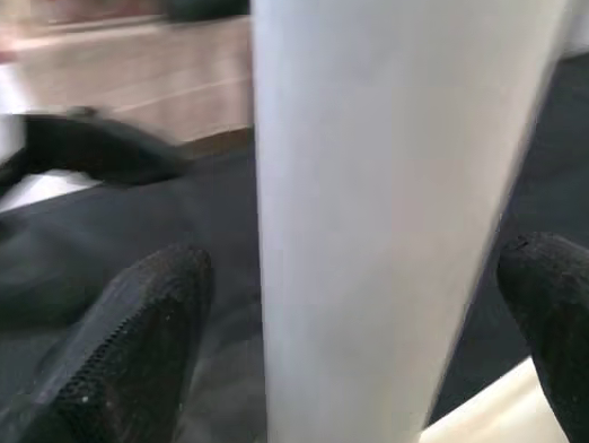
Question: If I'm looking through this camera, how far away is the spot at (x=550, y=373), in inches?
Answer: It's roughly 3.0 inches from the lens.

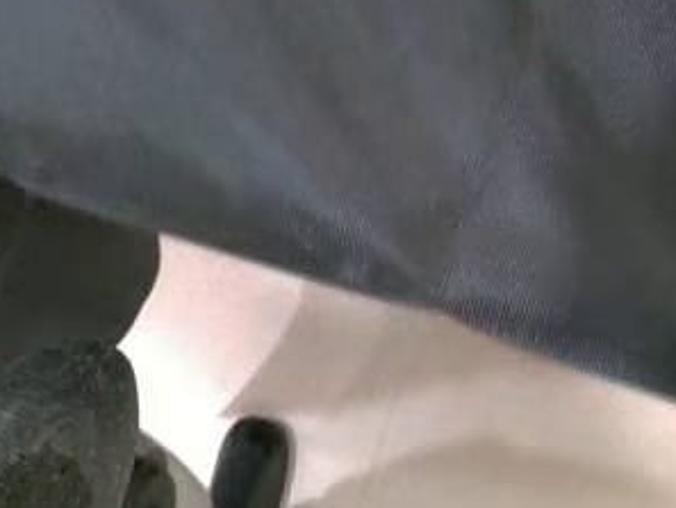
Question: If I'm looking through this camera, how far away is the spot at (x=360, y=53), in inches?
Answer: It's roughly 4.4 inches from the lens.

